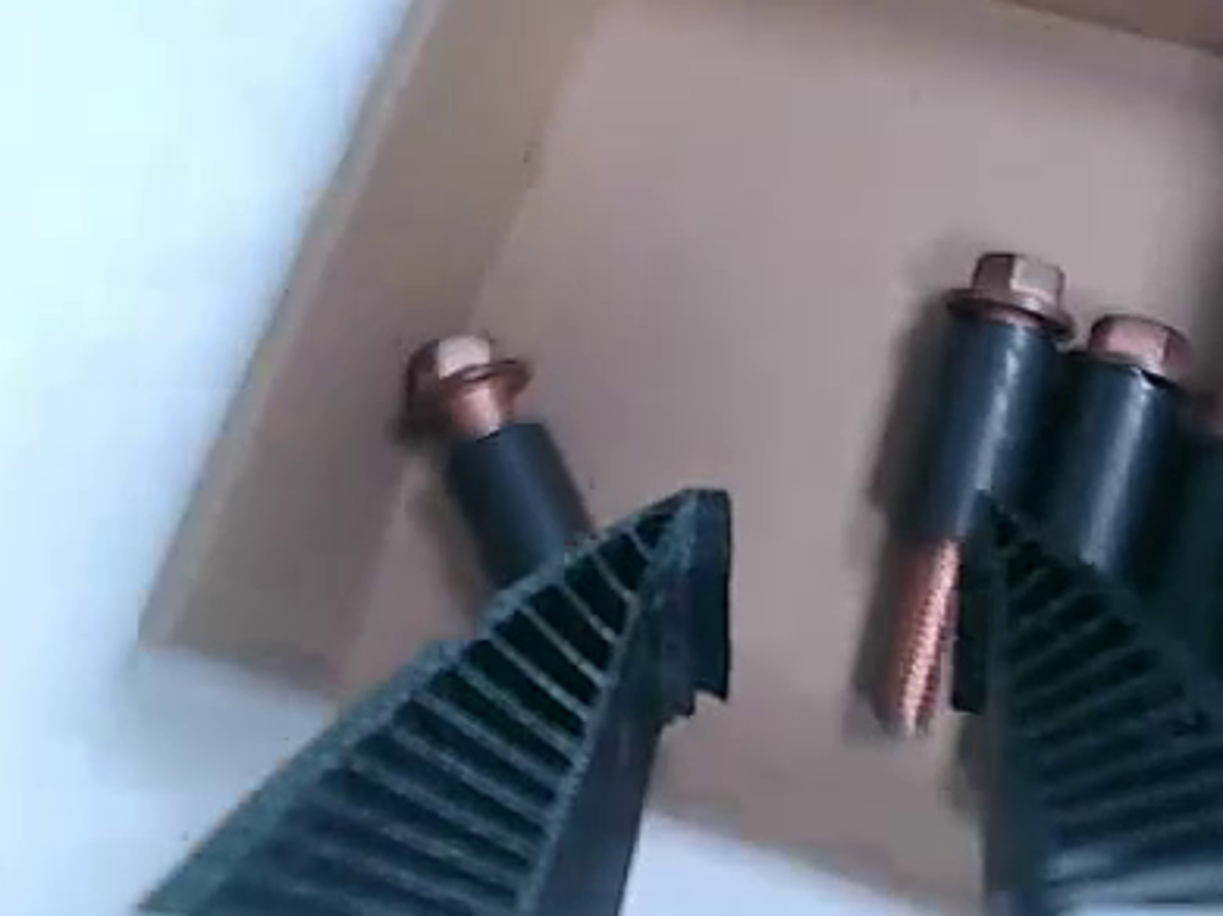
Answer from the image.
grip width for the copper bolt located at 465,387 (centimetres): 1.9
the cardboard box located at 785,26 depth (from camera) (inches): 9.9
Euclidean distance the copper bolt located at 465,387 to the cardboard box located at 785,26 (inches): 3.4
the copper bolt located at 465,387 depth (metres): 0.223
